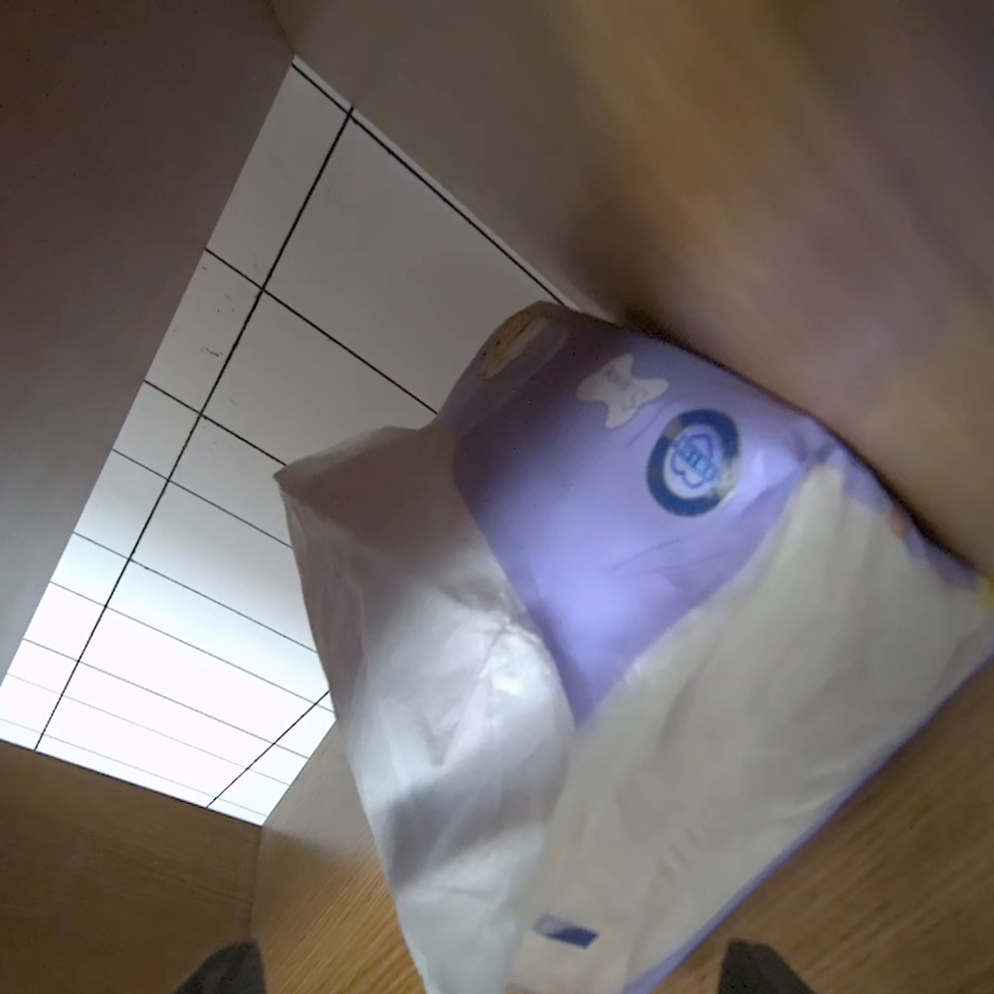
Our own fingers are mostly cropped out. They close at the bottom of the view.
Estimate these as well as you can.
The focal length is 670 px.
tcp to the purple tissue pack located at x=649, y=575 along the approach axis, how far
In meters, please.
Around 0.043m forward.
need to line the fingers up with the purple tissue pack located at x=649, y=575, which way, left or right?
Should be right.
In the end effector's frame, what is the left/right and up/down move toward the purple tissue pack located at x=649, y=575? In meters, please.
Move 0.025m right and 0.039m up.
